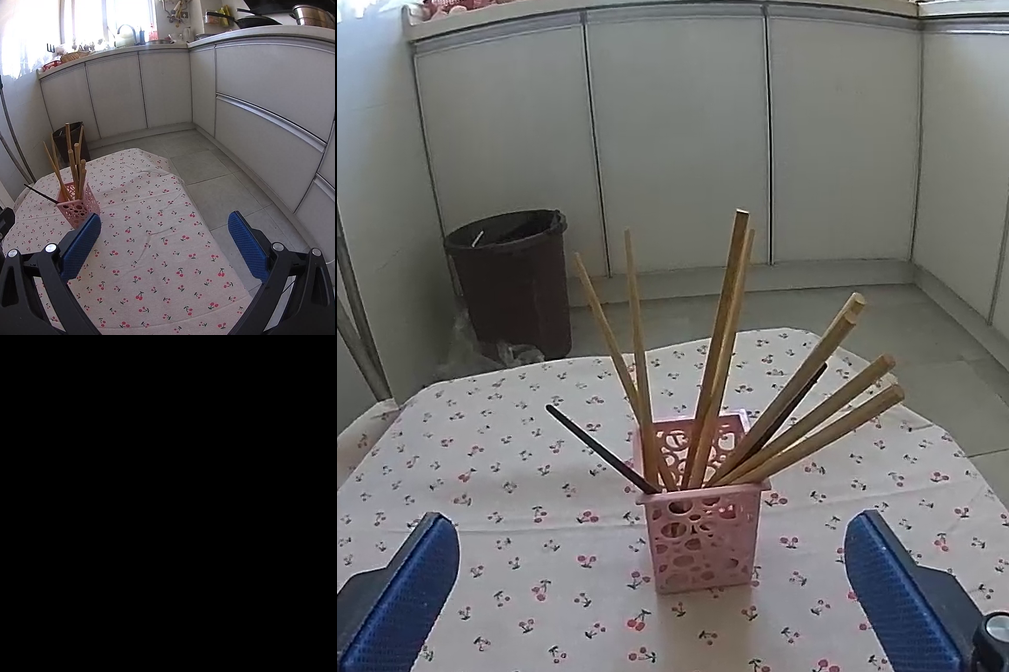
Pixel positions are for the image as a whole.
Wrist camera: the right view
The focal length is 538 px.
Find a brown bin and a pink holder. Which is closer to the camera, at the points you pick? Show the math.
Brown bin: at (510, 280), depth ~ 99.5 cm
Pink holder: at (706, 536), depth ~ 31.7 cm
Compare the depths: 31.7 < 99.5
Closer: pink holder
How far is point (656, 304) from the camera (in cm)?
134.5
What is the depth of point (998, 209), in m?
0.888
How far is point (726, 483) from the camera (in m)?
0.322
